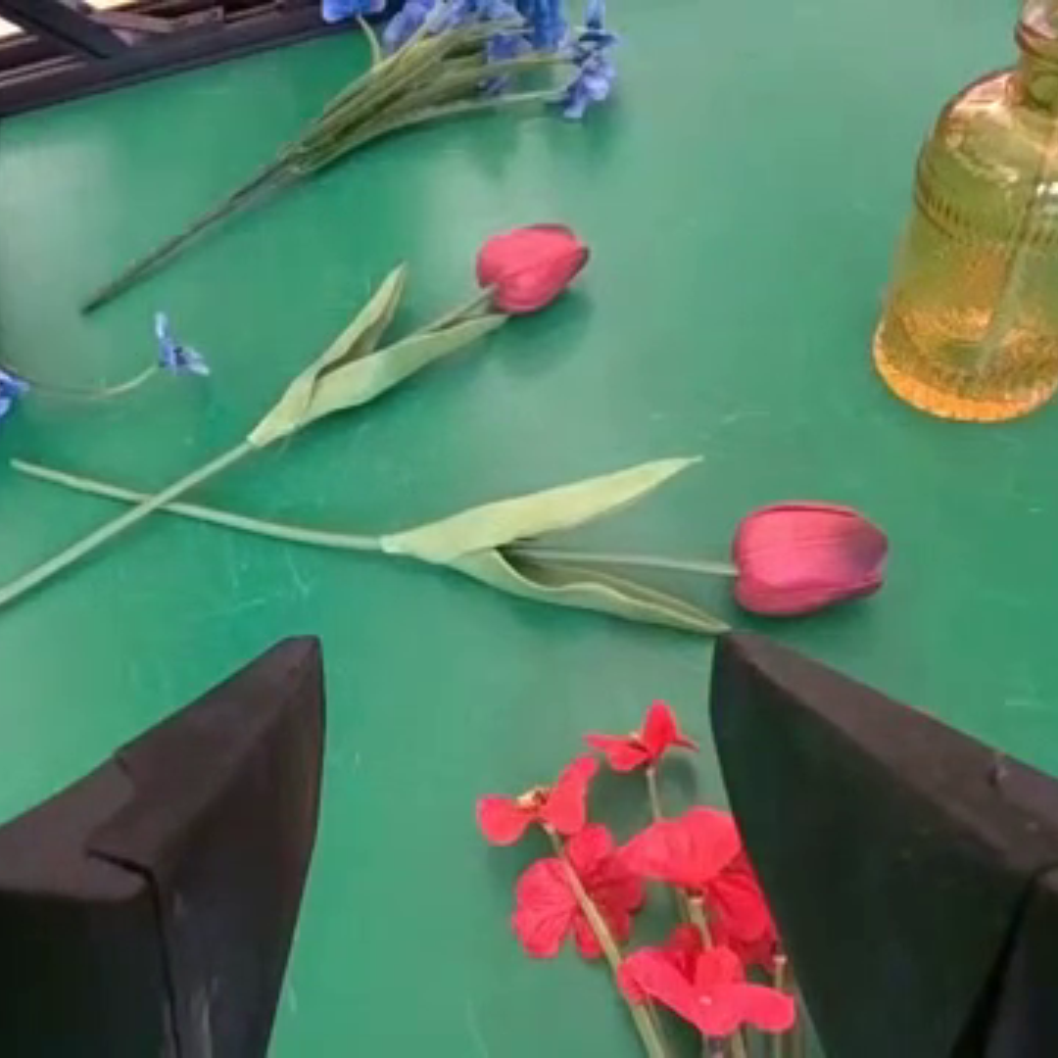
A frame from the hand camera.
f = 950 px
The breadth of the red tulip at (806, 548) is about 0.043 m.
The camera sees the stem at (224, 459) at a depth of 0.380 m.
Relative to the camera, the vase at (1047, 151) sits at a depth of 0.265 m.
